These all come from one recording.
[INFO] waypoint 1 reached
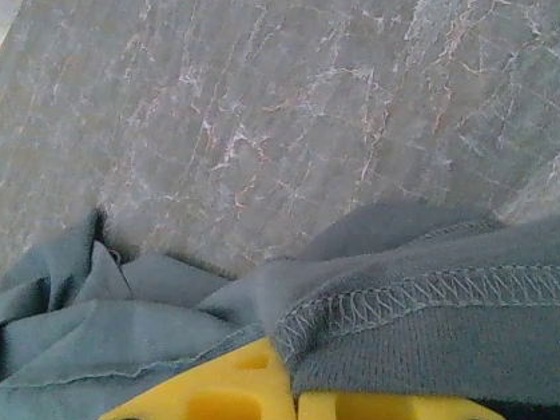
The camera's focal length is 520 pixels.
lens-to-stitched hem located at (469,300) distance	7.9 centimetres
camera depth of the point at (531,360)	7.6 centimetres
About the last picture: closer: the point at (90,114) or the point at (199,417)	The point at (199,417)
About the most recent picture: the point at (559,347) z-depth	7.7 centimetres
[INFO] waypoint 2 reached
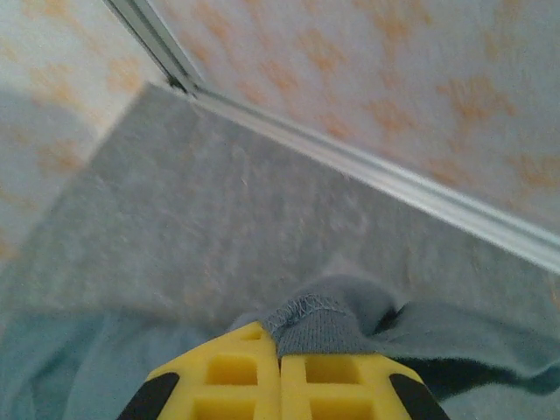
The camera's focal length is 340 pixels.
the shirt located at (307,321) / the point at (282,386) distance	2.4 centimetres
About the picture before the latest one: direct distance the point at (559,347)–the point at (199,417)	5.3 centimetres
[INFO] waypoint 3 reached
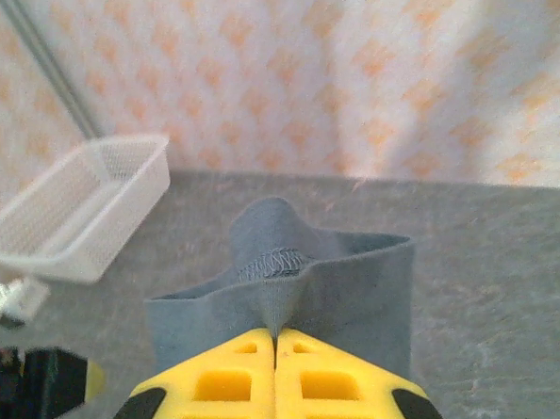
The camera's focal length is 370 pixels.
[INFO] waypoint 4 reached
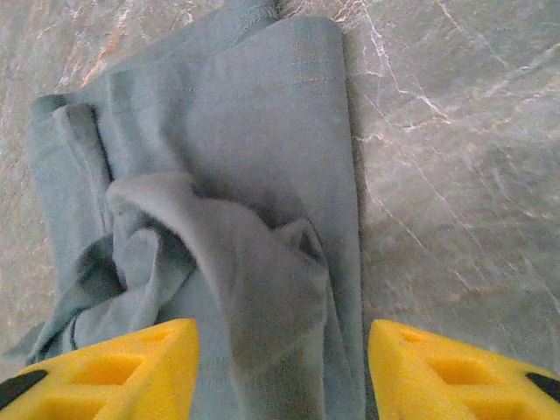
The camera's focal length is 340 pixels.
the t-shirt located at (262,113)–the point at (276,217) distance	4.9 centimetres
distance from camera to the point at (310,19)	14.2 centimetres
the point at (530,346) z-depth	11.1 centimetres
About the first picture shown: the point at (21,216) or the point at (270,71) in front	The point at (270,71)
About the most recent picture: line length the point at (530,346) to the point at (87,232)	27.1 centimetres
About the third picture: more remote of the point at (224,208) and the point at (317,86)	The point at (224,208)
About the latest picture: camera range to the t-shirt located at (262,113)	16.2 centimetres
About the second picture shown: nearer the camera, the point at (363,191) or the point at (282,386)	The point at (282,386)
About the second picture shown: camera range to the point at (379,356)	7.0 centimetres
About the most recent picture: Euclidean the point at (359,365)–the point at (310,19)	14.6 centimetres
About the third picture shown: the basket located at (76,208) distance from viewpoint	80.9 centimetres
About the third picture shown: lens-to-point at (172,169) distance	86.3 centimetres
